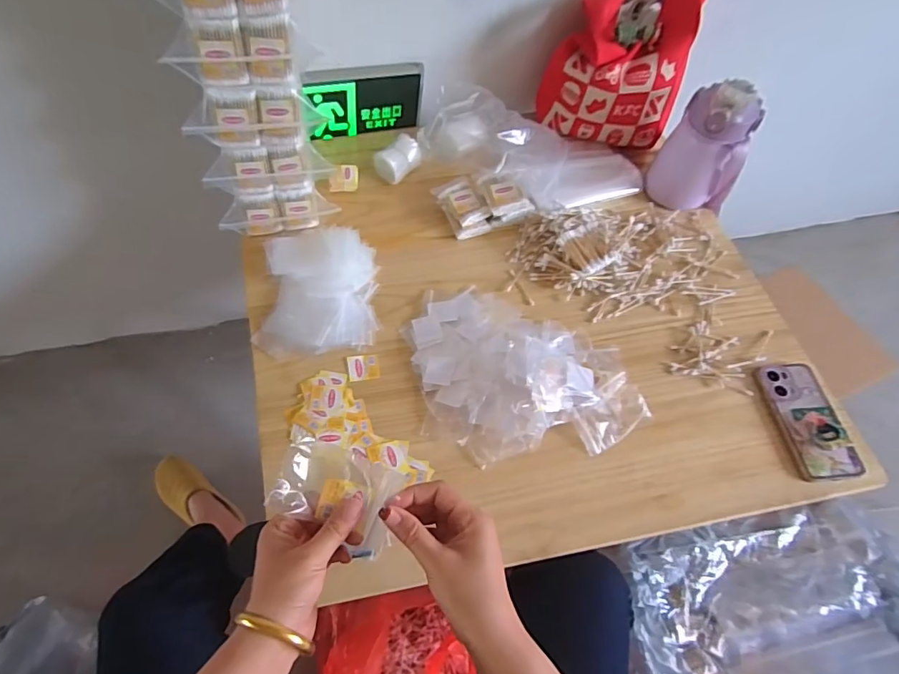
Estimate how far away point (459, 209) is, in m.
0.793
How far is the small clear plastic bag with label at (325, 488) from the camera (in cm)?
40.8
